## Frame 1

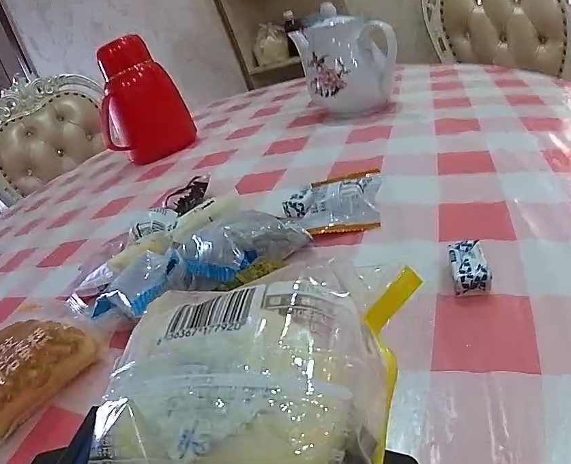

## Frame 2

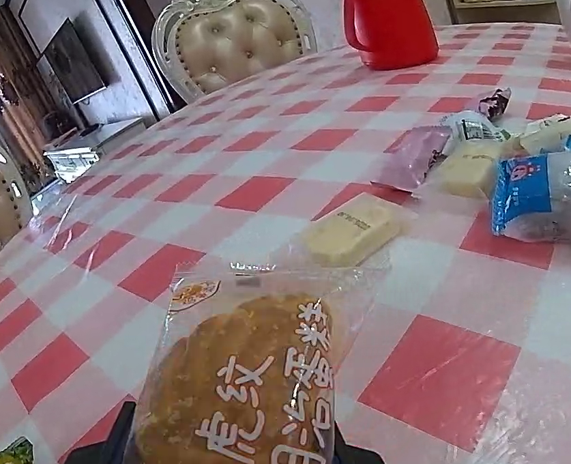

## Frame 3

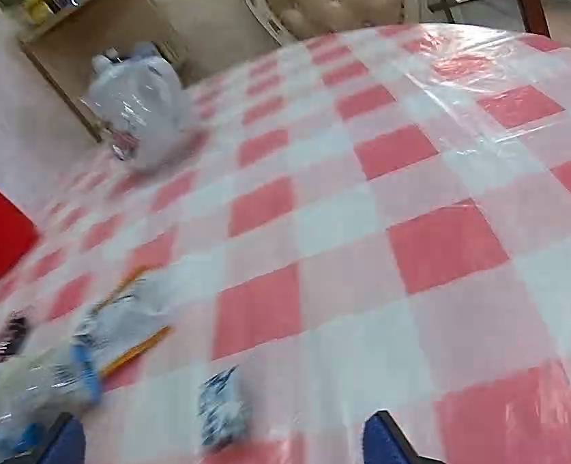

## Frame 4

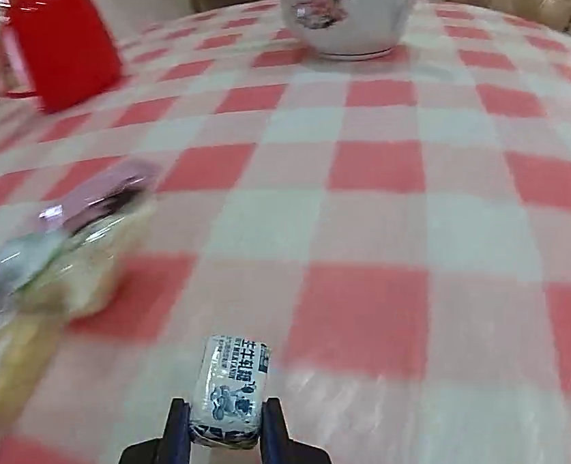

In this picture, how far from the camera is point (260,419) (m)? That's 0.104 metres.
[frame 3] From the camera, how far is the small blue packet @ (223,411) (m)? Depth: 0.171 metres.
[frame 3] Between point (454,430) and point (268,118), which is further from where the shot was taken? Point (268,118) is more distant.
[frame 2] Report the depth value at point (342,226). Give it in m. Somewhere near 0.250 metres.
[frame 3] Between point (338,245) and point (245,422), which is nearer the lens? Point (245,422), I think.
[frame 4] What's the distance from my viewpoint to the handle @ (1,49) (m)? Close to 0.413 metres.
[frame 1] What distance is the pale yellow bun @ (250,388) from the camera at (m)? Its depth is about 0.083 metres.
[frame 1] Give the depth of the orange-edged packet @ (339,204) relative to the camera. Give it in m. Roughly 0.317 metres from the viewpoint.
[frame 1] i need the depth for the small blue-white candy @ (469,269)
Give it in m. The small blue-white candy @ (469,269) sits about 0.216 metres away.
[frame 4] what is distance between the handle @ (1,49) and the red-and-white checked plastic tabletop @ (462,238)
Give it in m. ~0.546 metres
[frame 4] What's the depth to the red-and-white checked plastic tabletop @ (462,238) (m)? 0.191 metres from the camera.
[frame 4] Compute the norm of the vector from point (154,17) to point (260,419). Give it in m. About 1.249 metres.
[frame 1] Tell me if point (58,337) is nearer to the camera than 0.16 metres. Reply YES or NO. NO.
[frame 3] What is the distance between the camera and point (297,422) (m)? It's about 0.168 metres away.
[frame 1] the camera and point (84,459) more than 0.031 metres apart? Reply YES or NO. YES.
